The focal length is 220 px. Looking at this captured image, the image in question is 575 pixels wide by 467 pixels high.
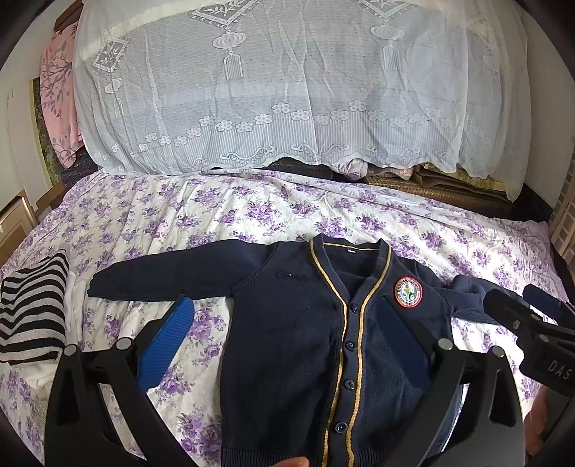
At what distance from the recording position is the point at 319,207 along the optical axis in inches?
19.53

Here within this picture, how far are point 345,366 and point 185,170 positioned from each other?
2.390 feet

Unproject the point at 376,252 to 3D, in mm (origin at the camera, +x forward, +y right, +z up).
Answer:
(408, 182, -32)

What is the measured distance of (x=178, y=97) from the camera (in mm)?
526

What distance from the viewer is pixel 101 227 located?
1.493ft

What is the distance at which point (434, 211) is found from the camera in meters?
0.457

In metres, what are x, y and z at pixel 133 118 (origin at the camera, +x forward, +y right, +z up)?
(0.548, -0.520, 0.407)

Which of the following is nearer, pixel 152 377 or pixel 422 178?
pixel 152 377

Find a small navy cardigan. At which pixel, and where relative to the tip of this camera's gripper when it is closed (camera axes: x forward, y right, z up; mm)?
(298,323), offset (161, 19, -88)

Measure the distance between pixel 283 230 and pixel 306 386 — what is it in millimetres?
311

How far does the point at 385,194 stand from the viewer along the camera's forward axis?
1.663 ft

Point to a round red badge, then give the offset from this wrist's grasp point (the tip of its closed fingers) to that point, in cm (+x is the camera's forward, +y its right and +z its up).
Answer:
(408,291), offset (17.4, 19.9, -5.4)

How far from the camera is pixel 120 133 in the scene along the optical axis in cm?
57.9

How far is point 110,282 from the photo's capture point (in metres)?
0.304

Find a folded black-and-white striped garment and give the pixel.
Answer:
(32, 309)

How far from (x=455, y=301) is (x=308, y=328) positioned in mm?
256

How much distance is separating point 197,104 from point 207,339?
0.629 metres

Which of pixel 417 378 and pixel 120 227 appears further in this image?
pixel 120 227

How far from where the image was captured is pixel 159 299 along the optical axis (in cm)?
29.8

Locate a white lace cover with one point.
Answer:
(269,90)

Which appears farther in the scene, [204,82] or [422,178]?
[422,178]

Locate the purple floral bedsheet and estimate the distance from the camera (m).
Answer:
[179,216], 0.474 m
